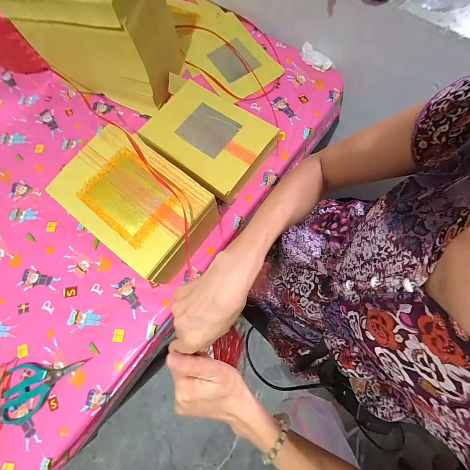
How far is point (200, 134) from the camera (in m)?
0.467
